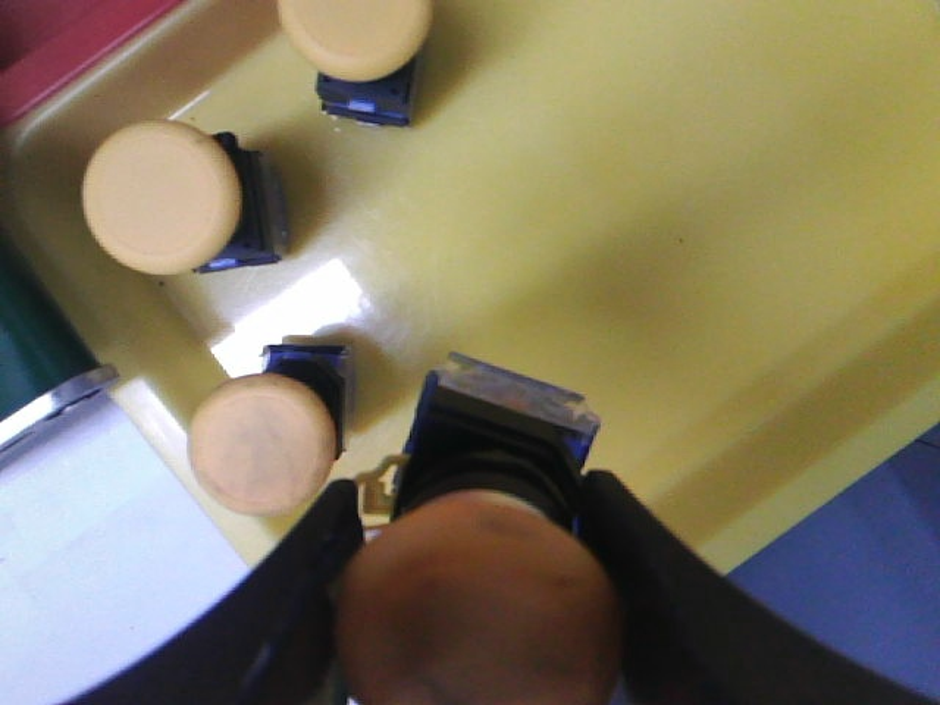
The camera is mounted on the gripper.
Q1. Does the yellow button at (162, 191) measure wider than 17 mm across? Return a boolean.
A1. true

Q2. How far from the camera would you say the yellow button at (162, 191) is in millimetres? Leave out the unit.
A2. 182

